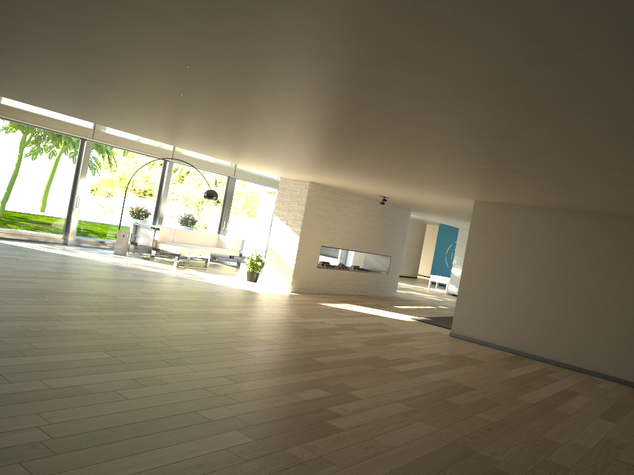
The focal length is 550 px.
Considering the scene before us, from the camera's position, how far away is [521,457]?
3.29 metres

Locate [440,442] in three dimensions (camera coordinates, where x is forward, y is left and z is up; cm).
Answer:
(330, -74, -128)

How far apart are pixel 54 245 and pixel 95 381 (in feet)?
25.6

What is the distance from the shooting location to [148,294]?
6653 mm

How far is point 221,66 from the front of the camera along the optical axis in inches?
124

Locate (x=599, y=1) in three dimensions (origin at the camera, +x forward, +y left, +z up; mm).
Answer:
(1661, -853, 693)

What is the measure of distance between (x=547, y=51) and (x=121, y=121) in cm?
519

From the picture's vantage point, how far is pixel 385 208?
37.8ft

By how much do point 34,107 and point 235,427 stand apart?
8.65m

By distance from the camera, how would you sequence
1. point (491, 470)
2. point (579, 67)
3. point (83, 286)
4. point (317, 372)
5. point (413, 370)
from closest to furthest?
point (579, 67)
point (491, 470)
point (317, 372)
point (413, 370)
point (83, 286)

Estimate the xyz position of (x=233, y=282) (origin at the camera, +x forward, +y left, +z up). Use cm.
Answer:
(947, 145, -90)

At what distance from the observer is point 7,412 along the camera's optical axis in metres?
2.62

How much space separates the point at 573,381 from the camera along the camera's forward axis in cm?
599

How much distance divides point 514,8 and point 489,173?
11.6ft

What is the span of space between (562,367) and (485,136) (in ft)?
14.2

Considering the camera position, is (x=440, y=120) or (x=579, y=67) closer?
(x=579, y=67)

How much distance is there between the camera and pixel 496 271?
7.46 metres

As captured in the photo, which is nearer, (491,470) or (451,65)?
(451,65)

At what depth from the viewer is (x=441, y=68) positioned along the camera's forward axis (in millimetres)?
2519

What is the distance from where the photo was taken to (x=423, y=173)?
6008 mm

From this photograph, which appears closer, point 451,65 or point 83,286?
point 451,65

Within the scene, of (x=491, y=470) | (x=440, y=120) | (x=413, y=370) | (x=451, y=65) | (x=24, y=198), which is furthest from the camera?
(x=24, y=198)

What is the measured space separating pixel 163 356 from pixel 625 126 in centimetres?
335
